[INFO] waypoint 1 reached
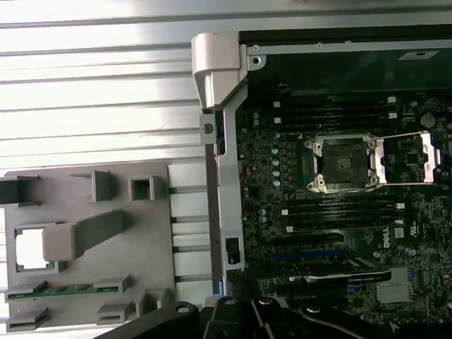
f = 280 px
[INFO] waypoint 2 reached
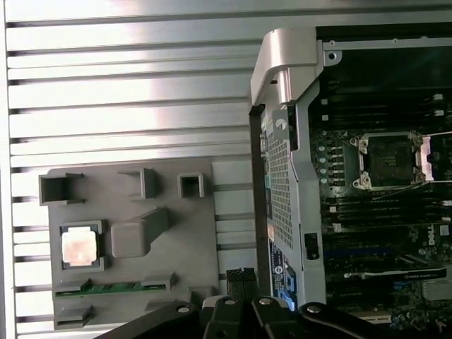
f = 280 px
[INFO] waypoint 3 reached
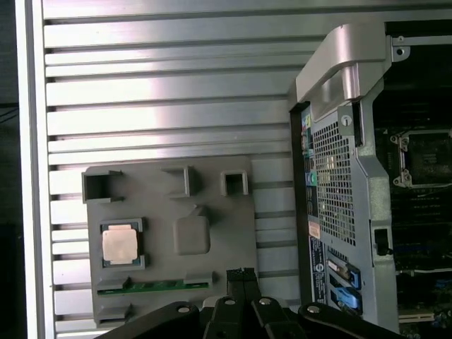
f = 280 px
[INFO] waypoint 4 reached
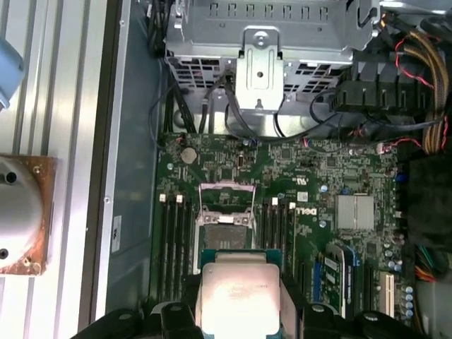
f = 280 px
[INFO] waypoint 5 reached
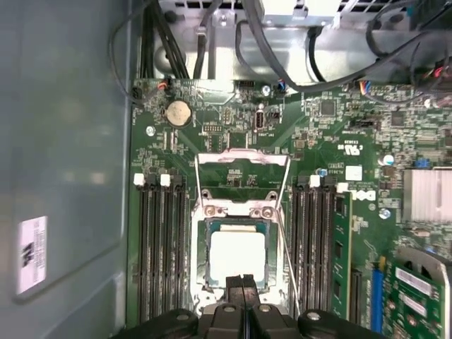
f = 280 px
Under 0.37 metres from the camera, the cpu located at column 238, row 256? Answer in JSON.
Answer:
{"answer": true}
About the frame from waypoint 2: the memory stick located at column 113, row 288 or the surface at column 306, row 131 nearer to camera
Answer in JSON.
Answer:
{"answer": "surface at column 306, row 131"}
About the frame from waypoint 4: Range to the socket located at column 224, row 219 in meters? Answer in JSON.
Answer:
{"answer_m": 0.344}
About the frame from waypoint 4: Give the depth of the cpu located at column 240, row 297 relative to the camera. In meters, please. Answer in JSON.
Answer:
{"answer_m": 0.149}
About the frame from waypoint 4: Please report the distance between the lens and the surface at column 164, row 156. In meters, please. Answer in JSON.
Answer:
{"answer_m": 0.359}
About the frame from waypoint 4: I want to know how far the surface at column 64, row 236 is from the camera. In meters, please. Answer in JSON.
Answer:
{"answer_m": 0.375}
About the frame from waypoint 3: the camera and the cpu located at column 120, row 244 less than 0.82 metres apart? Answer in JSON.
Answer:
{"answer": true}
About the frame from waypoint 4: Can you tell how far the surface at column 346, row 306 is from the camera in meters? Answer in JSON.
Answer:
{"answer_m": 0.272}
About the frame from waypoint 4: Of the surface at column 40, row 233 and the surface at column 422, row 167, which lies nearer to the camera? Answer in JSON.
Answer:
{"answer": "surface at column 422, row 167"}
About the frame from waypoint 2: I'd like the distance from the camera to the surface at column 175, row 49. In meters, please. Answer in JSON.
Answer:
{"answer_m": 0.384}
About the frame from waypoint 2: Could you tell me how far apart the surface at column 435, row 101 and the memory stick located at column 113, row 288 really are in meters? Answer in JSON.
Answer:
{"answer_m": 0.473}
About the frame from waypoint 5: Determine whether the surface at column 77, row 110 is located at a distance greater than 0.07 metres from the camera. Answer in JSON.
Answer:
{"answer": true}
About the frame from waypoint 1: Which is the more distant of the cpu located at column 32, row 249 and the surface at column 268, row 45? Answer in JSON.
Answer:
{"answer": "cpu located at column 32, row 249"}
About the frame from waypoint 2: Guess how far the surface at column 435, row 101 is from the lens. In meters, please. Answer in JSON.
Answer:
{"answer_m": 0.354}
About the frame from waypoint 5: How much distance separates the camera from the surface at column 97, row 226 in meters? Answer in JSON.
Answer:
{"answer_m": 0.182}
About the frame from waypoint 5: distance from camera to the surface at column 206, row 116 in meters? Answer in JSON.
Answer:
{"answer_m": 0.232}
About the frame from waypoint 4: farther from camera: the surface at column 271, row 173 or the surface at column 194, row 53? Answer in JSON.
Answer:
{"answer": "surface at column 271, row 173"}
